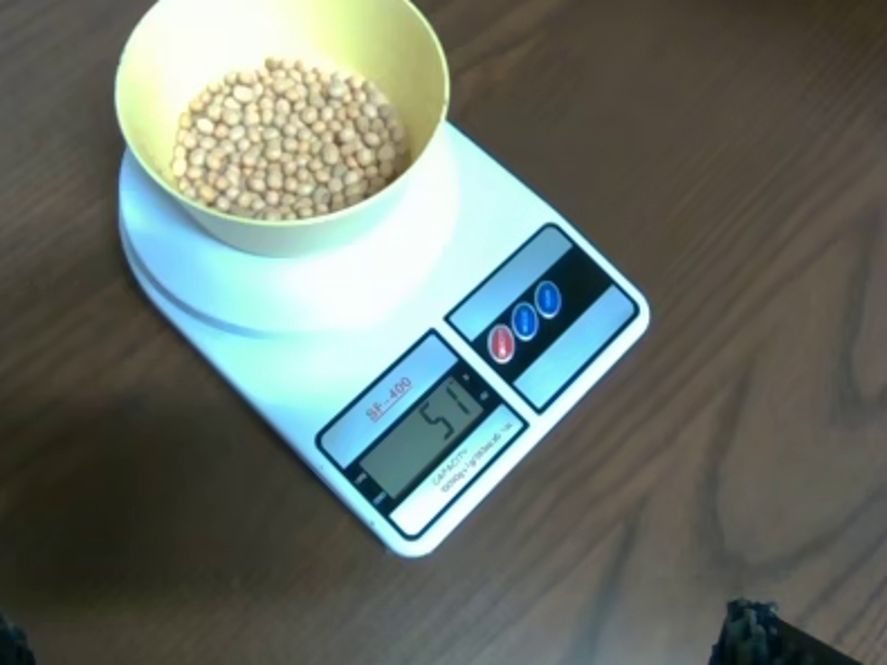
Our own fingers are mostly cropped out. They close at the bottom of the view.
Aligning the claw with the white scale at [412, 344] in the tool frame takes 1 centimetre right and 4 centimetres down.
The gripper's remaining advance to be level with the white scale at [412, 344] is 20 centimetres.
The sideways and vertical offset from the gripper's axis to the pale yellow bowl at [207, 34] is 7 centimetres left and 8 centimetres up.
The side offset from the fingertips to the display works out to 2 centimetres right.
